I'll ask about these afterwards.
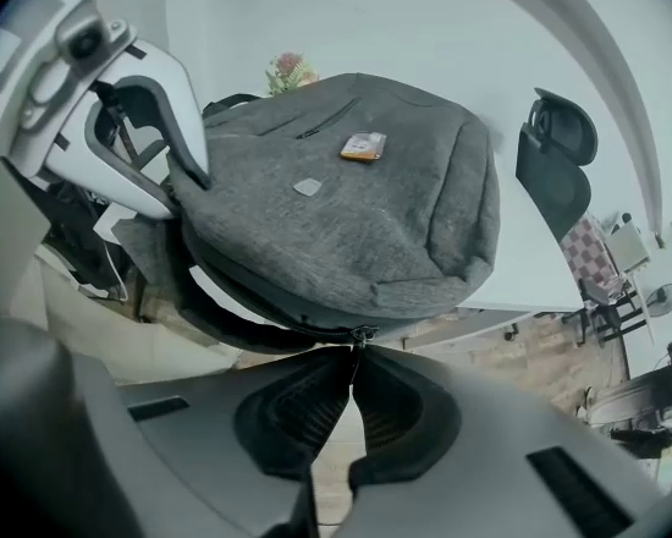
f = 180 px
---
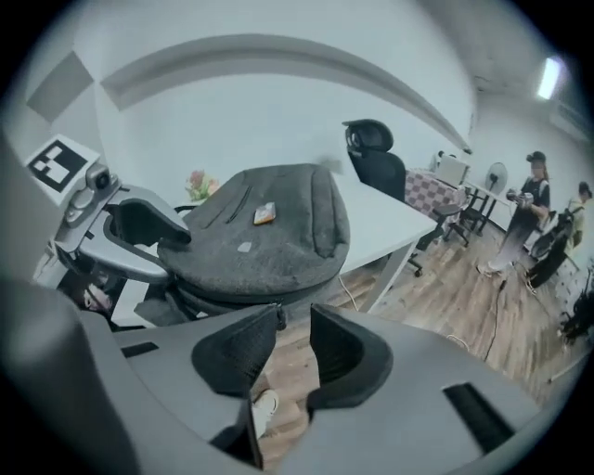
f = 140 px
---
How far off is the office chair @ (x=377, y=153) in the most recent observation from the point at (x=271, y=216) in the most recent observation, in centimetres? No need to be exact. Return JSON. {"result_cm": 60}
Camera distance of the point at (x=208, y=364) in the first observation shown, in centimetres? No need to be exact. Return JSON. {"result_cm": 56}
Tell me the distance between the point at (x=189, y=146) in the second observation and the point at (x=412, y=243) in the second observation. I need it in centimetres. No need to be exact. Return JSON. {"result_cm": 106}
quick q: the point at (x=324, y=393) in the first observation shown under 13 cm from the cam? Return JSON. {"result": true}
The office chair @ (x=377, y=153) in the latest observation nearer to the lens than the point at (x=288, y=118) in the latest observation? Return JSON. {"result": true}
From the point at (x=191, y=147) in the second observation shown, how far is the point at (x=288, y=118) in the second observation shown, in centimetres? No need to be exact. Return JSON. {"result_cm": 55}
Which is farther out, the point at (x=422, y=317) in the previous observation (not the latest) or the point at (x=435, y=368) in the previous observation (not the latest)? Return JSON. {"result": "point at (x=422, y=317) in the previous observation (not the latest)"}
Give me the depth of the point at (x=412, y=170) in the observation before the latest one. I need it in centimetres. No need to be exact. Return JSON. {"result_cm": 15}
